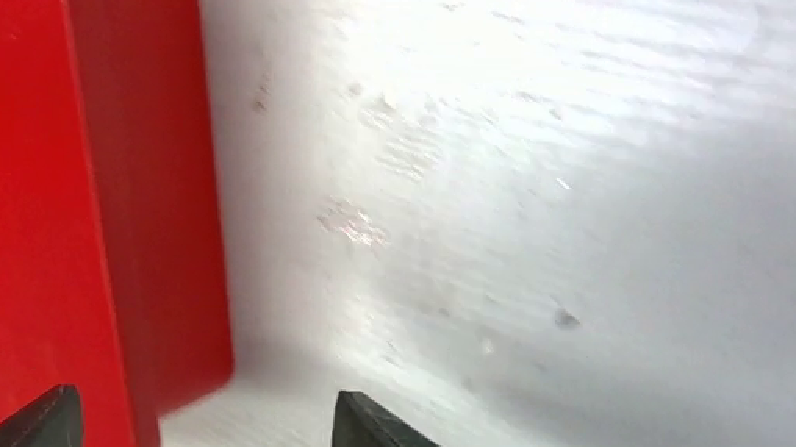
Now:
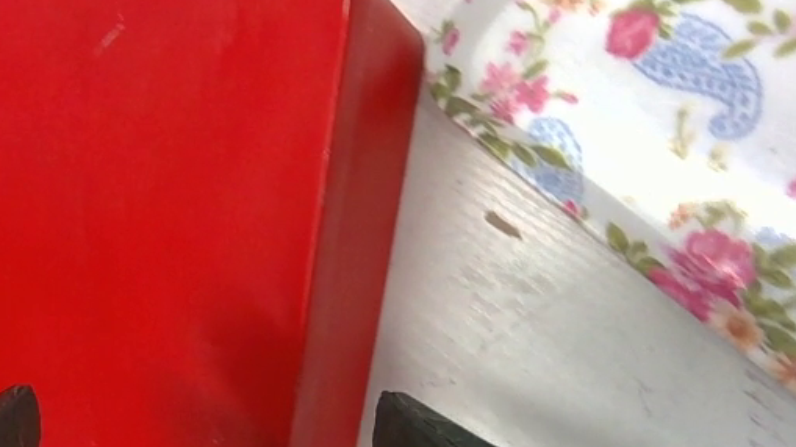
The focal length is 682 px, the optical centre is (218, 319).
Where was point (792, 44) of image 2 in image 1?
out of view
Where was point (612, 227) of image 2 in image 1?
out of view
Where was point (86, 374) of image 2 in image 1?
out of view
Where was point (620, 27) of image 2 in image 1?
out of view
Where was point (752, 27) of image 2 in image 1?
out of view
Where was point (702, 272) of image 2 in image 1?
out of view
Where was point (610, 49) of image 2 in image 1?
out of view
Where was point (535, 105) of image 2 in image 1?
out of view
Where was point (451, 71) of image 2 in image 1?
out of view
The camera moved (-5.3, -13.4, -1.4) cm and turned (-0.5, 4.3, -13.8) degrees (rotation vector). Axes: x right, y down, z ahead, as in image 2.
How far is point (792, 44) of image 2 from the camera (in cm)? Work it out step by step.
Same point in image 1: out of view, so can't triangulate
Estimated depth ≈ 16.6 cm
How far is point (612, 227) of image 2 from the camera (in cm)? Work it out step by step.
Same point in image 1: out of view, so can't triangulate
Estimated depth ≈ 18.0 cm
